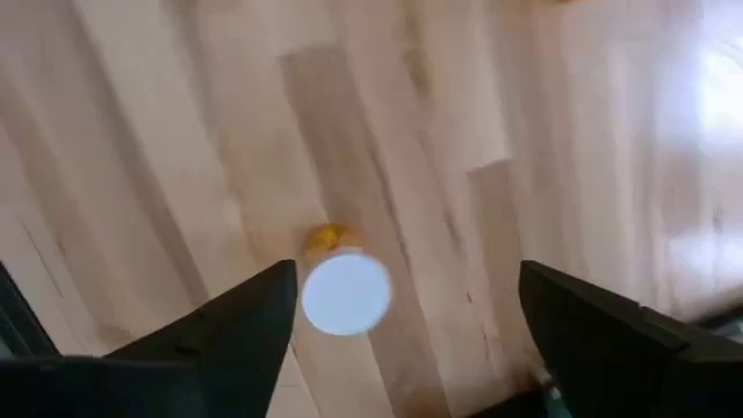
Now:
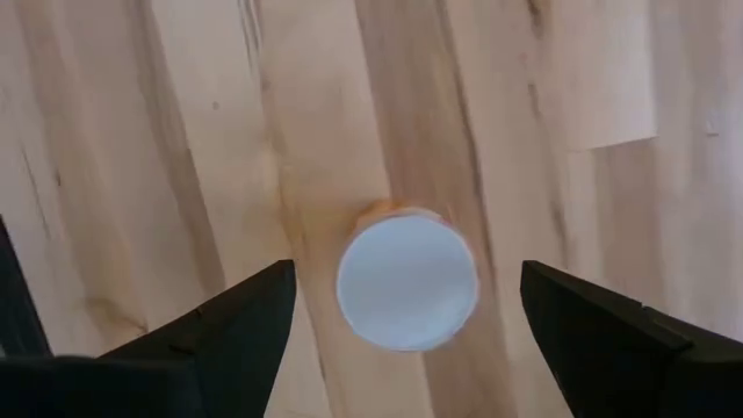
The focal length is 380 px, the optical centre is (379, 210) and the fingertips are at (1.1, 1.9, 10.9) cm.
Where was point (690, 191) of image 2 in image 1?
[536, 196]
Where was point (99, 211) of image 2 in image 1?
[99, 263]
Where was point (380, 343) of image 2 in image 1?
[335, 333]
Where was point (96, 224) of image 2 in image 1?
[98, 273]
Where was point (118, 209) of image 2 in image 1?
[115, 258]
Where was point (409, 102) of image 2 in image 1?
[334, 154]
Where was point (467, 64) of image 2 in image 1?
[374, 123]
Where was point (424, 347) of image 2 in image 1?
[366, 332]
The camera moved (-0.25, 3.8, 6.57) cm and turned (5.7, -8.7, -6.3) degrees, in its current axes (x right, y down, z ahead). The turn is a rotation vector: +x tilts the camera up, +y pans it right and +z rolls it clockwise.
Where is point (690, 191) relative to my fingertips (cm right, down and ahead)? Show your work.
In image 1: (536, 196)
Lens distortion: small
Without the rotation = (536, 196) rotated by (-5.7, 8.7, 6.3) degrees = (608, 256)
Parallax in x = 608 − 690 = -82 px
Pixels from centre = 608 − 379 = 229 px
Depth = (focal length × move right − pixels from centre × move ahead) ÷ parallax = (380 × (-0.25) − 229 × 6.57) ÷ (-82) = (-95 − 1504.53) ÷ (-82) = -1599.53 ÷ (-82) = 19.5 cm
Right of the camera ≈ 16.2 cm
Down from the camera ≈ -1.0 cm
From the fingertips = (right, down, depth) − fingertips = (16.2, -1.0, 19.5) − (1.1, 1.9, 10.9) = (15.1, -2.9, 8.6) cm
Between the fingers? no
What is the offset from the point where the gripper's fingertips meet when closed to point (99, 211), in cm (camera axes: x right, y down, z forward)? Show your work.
In image 1: (99, 263)
Lens distortion: small
Without the rotation = (99, 263) rotated by (-5.7, 8.7, 6.3) degrees = (171, 270)
Parallax in x = 171 − 99 = 72 px
Pixels from centre = 171 − 379 = -208 px
Depth = (focal length × move right − pixels from centre × move ahead) ÷ parallax = (380 × (-0.25) − (-208) × 6.57) ÷ 72 = (-95 − (-1366.56)) ÷ 72 = 1271.56 ÷ 72 = 17.7 cm
Right of the camera ≈ -13.2 cm
Down from the camera ≈ 0.1 cm
From the fingertips = (right, down, depth) − fingertips = (-13.2, 0.1, 17.7) − (1.1, 1.9, 10.9) = (-14.3, -1.8, 6.8) cm
Between the fingers? no
